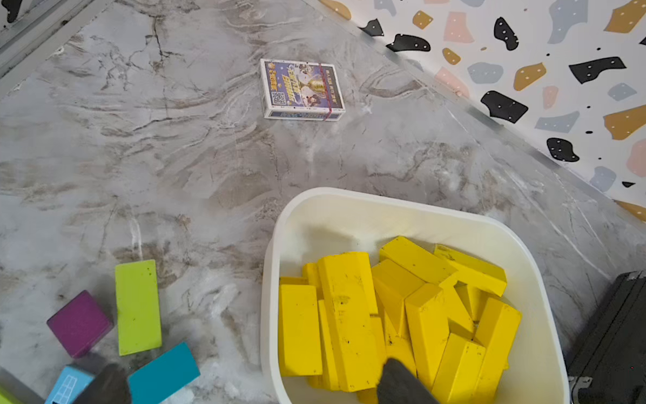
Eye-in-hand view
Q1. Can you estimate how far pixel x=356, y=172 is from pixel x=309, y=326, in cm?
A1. 16.2cm

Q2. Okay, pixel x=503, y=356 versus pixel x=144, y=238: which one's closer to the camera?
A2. Pixel x=144, y=238

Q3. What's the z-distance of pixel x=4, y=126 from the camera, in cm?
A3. 25.0cm

